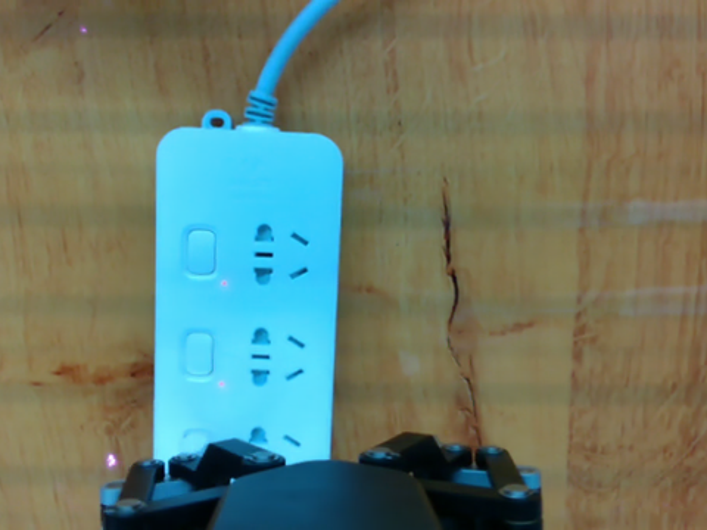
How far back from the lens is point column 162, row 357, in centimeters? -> 26.8
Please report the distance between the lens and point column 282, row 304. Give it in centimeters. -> 26.8
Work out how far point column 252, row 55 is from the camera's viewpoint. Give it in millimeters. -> 282
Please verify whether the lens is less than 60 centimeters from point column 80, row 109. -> Yes
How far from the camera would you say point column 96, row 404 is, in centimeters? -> 29.8
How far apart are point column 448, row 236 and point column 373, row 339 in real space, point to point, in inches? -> 2.2
